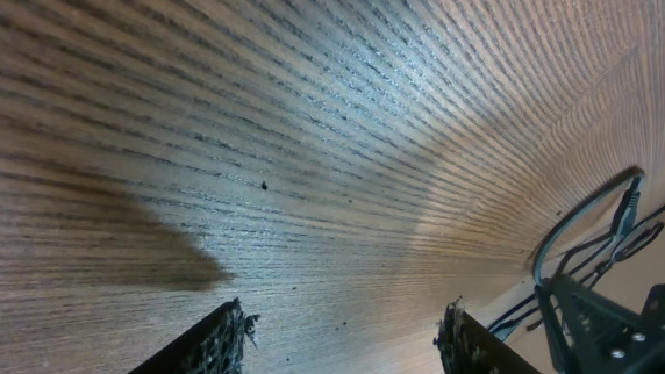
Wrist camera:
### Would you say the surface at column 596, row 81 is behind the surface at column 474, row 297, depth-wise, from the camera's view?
No.

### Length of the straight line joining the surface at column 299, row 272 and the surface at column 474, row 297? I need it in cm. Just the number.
21

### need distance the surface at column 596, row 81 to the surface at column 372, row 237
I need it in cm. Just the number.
10

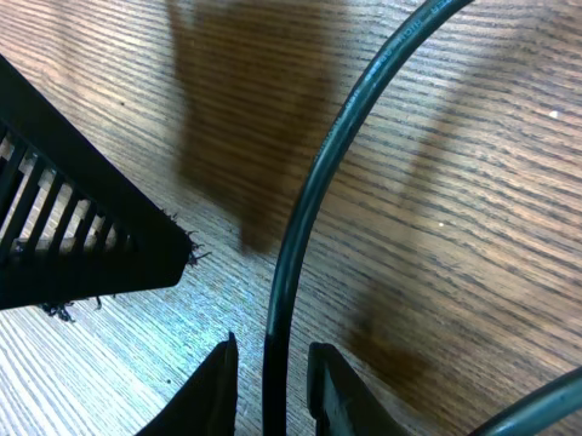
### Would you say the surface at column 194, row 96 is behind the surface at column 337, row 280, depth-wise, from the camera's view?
Yes.

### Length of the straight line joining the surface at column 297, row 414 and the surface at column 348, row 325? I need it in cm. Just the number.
3

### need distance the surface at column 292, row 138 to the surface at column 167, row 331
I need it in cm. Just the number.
8

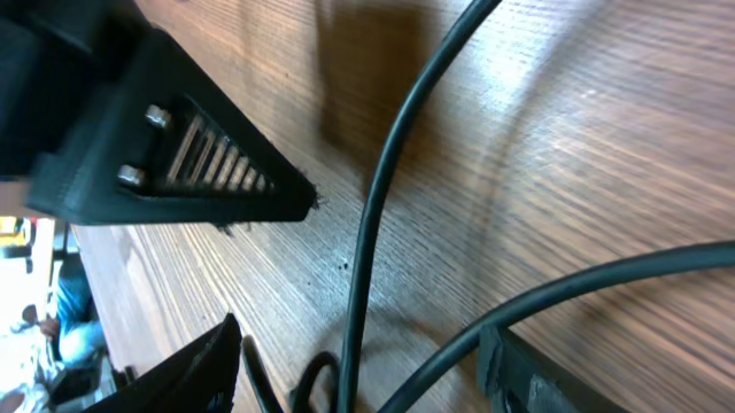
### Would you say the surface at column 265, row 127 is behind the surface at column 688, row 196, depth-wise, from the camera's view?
Yes.

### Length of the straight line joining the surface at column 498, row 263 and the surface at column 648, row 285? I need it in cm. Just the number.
4

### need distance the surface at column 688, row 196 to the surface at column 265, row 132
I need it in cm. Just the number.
19

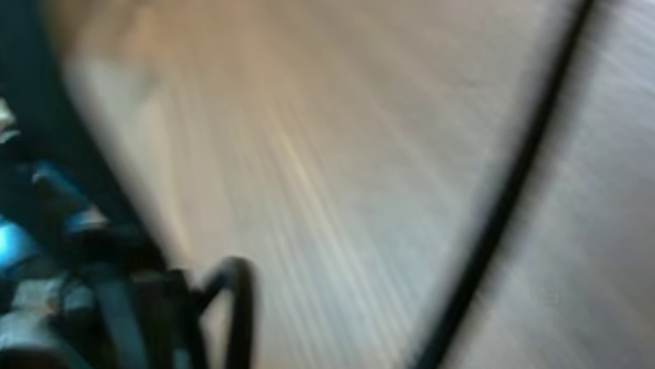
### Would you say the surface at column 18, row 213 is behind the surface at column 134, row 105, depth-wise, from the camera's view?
No.

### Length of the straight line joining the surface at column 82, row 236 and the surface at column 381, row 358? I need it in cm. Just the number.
17

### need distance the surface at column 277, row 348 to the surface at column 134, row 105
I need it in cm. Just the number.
32

